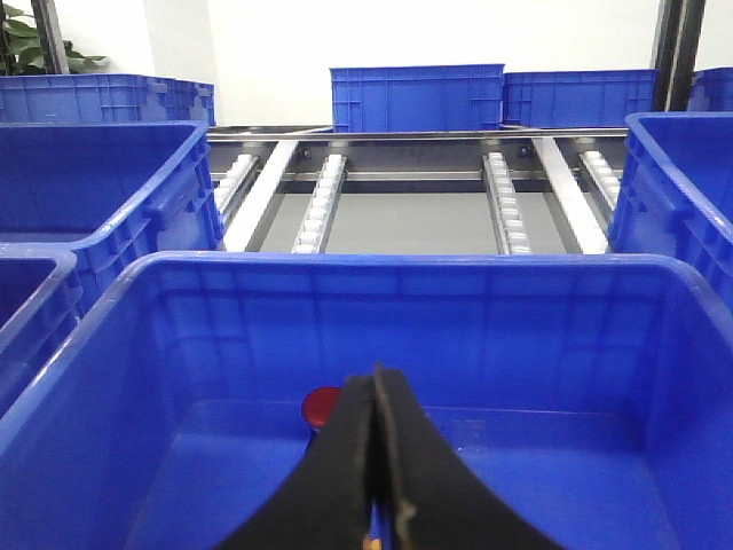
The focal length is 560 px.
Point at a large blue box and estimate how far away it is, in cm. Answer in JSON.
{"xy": [676, 197], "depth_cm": 51.8}
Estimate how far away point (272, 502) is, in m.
0.072
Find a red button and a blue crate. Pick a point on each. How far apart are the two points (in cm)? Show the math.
Red button: pixel (318, 401), depth ≈ 42.0 cm
Blue crate: pixel (459, 96), depth ≈ 126.8 cm
Gap across the image ≈ 53.5 cm
Depth gap = 126.8 - 42.0 = 84.8 cm
Straight-line distance = √(gap across the image² + depth gap²) = √(53.5² + 84.8²) = 100.3 cm
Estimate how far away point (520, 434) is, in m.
0.474
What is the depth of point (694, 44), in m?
1.492
